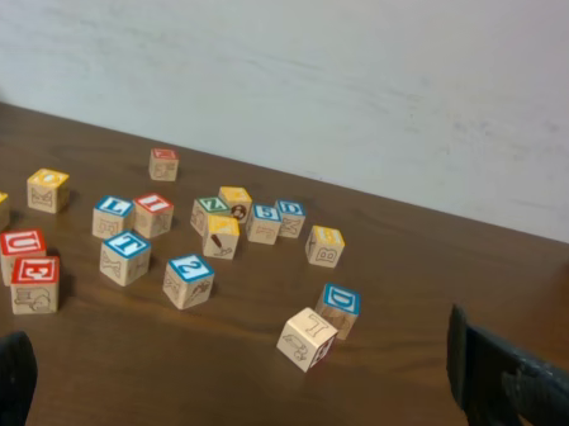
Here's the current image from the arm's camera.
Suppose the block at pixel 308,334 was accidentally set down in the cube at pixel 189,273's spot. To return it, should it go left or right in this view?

Right.

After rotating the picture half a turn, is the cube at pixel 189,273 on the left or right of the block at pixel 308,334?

Right.

